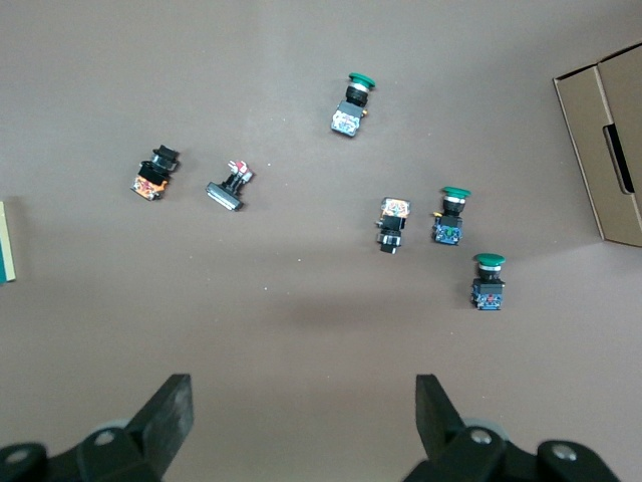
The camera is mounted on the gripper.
The spot at pixel column 205, row 78 sits 541 mm from the camera.
In camera coordinates, the spot at pixel column 109, row 213 has a depth of 576 mm.
The 3D distance between the spot at pixel column 380, row 241 and the spot at pixel column 36, row 455 comes to 483 mm.
In this image, the spot at pixel column 405, row 270 is behind the spot at pixel column 36, row 455 by roughly 471 mm.
The distance of the spot at pixel column 405, row 270 from the spot at pixel column 205, row 78 is about 397 mm.
From the look of it, the spot at pixel column 607, row 35 is 517 mm from the camera.
The spot at pixel column 571, row 299 lies at roughly 574 mm from the camera.
